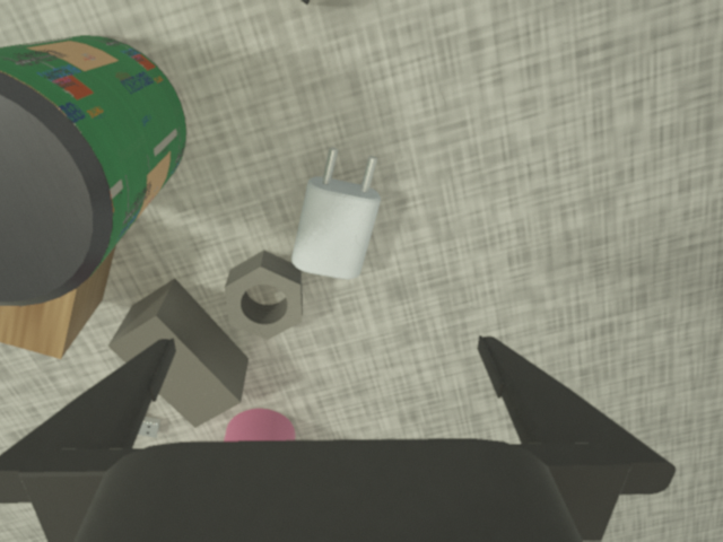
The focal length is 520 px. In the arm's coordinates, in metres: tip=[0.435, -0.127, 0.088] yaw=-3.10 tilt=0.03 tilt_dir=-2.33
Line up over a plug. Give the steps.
Plug: at (336, 223)
Going straight down, the gripper lands at: (321, 197)
Error right in the image ~ 0.006 m
Error up in the image ~ -0.012 m
Image right, in the arm's axes = (cos(yaw), sin(yaw)) = (cos(-3.10), sin(-3.10)) = (-0.999, -0.042)
Image up, in the arm's axes = (-sin(yaw), cos(yaw)) = (0.042, -0.999)
Move = error right * image right + error up * image up = 0.006 * (-0.999, -0.042) + (-0.012) * (0.042, -0.999) = (-0.006, 0.012) m
New position = tip + move = (0.435, -0.127) + (-0.006, 0.012) = (0.429, -0.115) m
Distance to move = sqrt((-0.006)**2 + 0.012**2) = 0.013 m
Lined up already (within 0.02 m)? 0.013 < 0.02, so yes
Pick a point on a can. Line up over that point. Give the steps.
Can: at (14, 163)
Going straight down, the gripper lands at: (321, 197)
Error right in the image ~ -0.084 m
Error up in the image ~ 0.042 m
Image right, in the arm's axes = (cos(yaw), sin(yaw)) = (cos(-3.10), sin(-3.10)) = (-0.999, -0.042)
Image up, in the arm's axes = (-sin(yaw), cos(yaw)) = (0.042, -0.999)
Move = error right * image right + error up * image up = -0.084 * (-0.999, -0.042) + 0.042 * (0.042, -0.999) = (0.086, -0.038) m
New position = tip + move = (0.435, -0.127) + (0.086, -0.038) = (0.521, -0.165) m
Distance to move = sqrt(0.086**2 + (-0.038)**2) = 0.094 m
Lined up already (within 0.02 m)? 0.094 >= 0.02, so no
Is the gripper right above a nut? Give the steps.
Nut: at (259, 313)
Going straight down, the gripper lands at: (321, 197)
Error right in the image ~ -0.035 m
Error up in the image ~ -0.070 m
Image right, in the arm's axes = (cos(yaw), sin(yaw)) = (cos(-3.10), sin(-3.10)) = (-0.999, -0.042)
Image up, in the arm's axes = (-sin(yaw), cos(yaw)) = (0.042, -0.999)
Move = error right * image right + error up * image up = -0.035 * (-0.999, -0.042) + (-0.070) * (0.042, -0.999) = (0.032, 0.071) m
New position = tip + move = (0.435, -0.127) + (0.032, 0.071) = (0.467, -0.056) m
Distance to move = sqrt(0.032**2 + 0.071**2) = 0.078 m
Lined up (within 0.02 m)? 0.078 >= 0.02, so no
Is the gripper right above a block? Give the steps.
Block: at (198, 358)
Going straight down, the gripper lands at: (321, 197)
Error right in the image ~ -0.063 m
Error up in the image ~ -0.078 m
Image right, in the arm's axes = (cos(yaw), sin(yaw)) = (cos(-3.10), sin(-3.10)) = (-0.999, -0.042)
Image up, in the arm's axes = (-sin(yaw), cos(yaw)) = (0.042, -0.999)
Move = error right * image right + error up * image up = -0.063 * (-0.999, -0.042) + (-0.078) * (0.042, -0.999) = (0.060, 0.081) m
New position = tip + move = (0.435, -0.127) + (0.060, 0.081) = (0.495, -0.046) m
Distance to move = sqrt(0.060**2 + 0.081**2) = 0.101 m
Lined up (within 0.02 m)? 0.101 >= 0.02, so no
